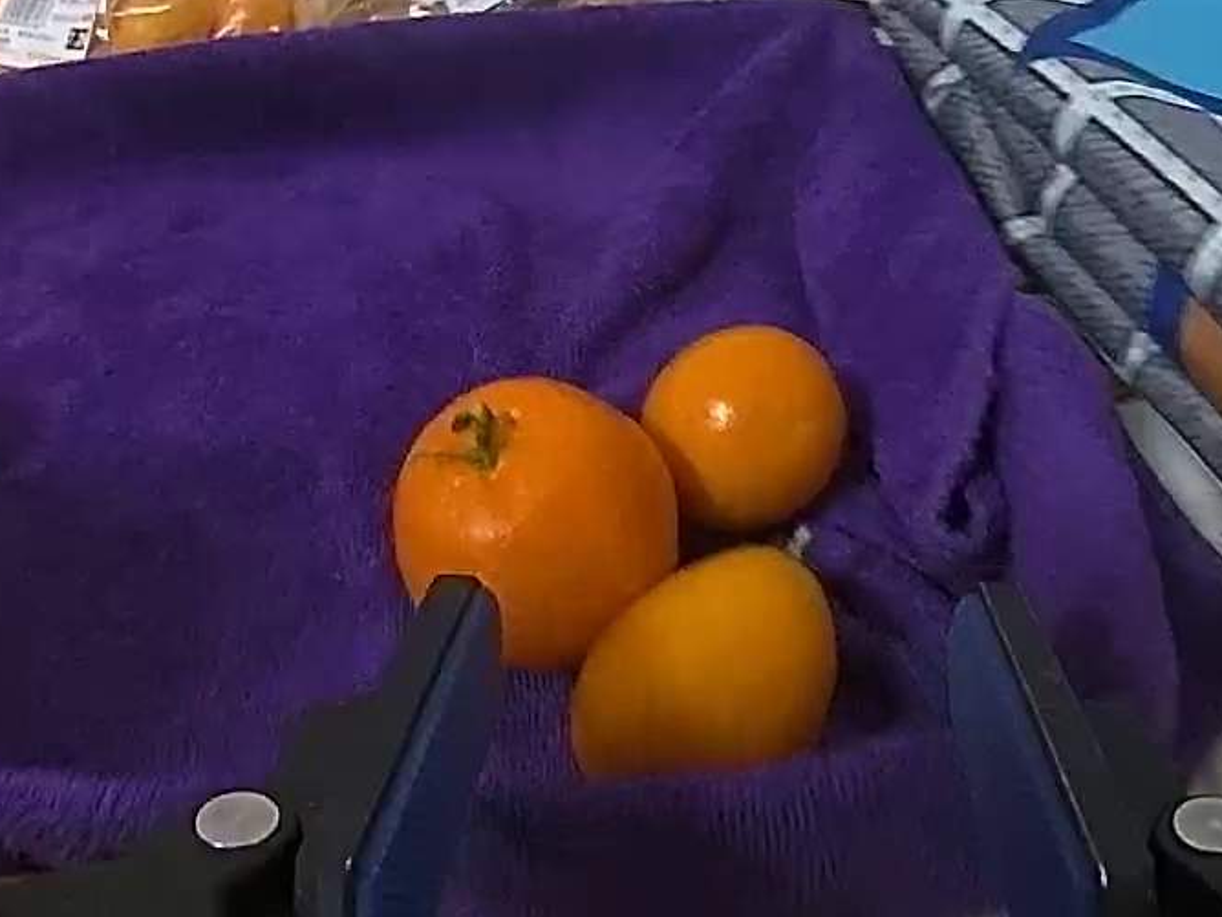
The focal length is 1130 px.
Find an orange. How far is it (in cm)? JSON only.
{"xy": [525, 491], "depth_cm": 14.8}
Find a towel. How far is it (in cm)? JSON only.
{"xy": [202, 284], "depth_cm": 23.9}
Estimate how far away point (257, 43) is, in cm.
26.5
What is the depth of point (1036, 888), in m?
0.079
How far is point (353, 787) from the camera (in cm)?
7.9
